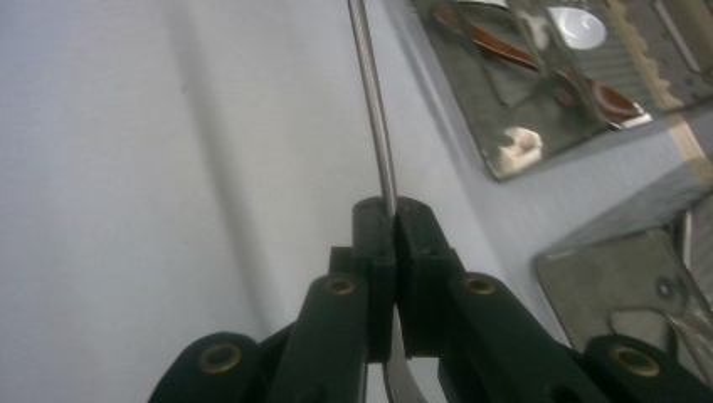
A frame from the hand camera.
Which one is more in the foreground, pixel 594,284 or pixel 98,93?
pixel 98,93
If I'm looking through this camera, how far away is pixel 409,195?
about 20.5 centimeters
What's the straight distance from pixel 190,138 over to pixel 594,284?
about 21.5 centimeters
